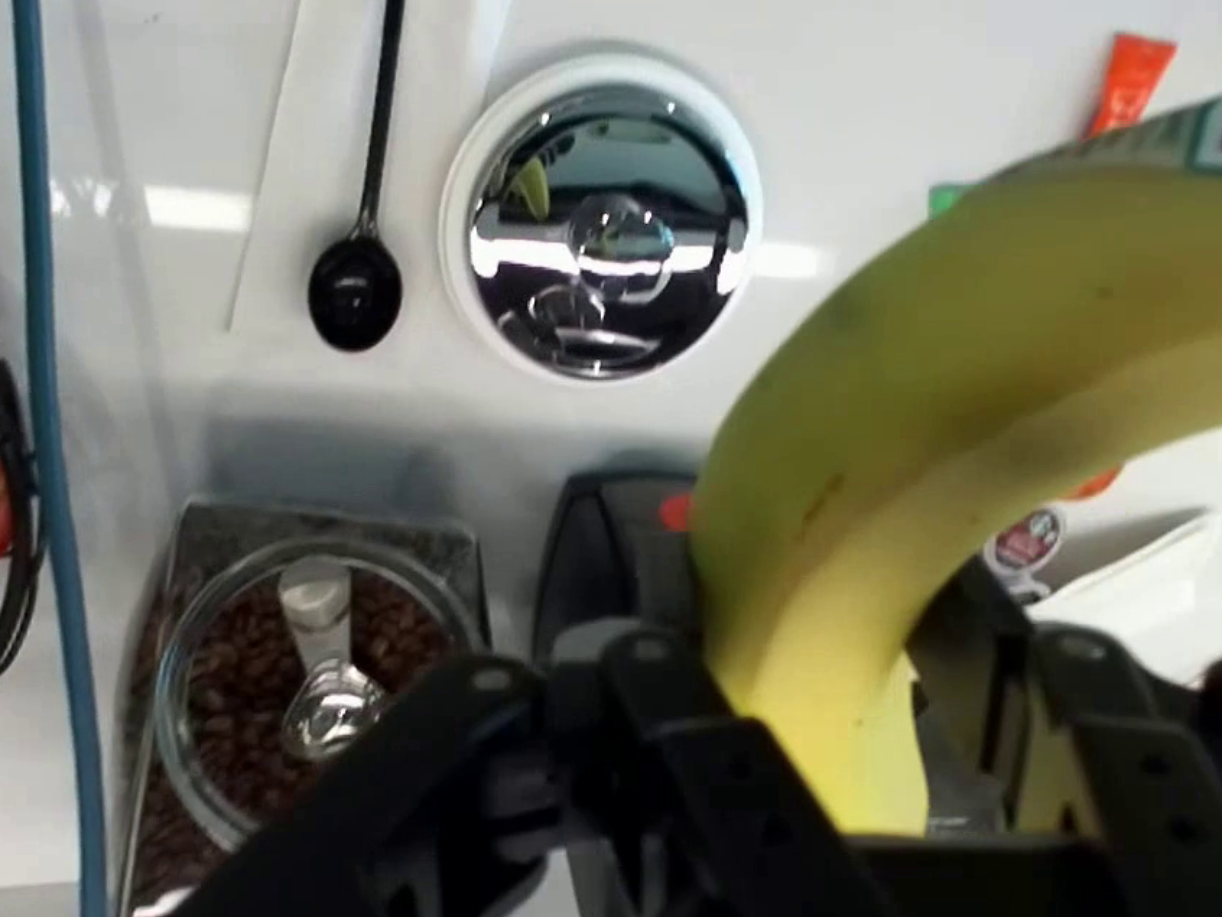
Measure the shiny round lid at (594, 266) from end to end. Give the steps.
Real span ≈ 13.0 cm
Edges: (554, 371), (661, 92)
Apparent span = √((661 − 554)² + (371 − 92)²) = 299 px
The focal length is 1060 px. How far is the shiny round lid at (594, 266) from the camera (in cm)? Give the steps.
Distance = focal length × real span ÷ apparent span = 1060 × 13.0 ÷ 299 = 46.1 cm
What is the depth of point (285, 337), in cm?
47.9
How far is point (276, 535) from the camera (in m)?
0.424
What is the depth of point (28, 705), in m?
0.538
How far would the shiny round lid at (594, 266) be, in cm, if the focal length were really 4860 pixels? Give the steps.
Distance = focal length × real span ÷ apparent span = 4860 × 13.0 ÷ 299 = 211.3 cm
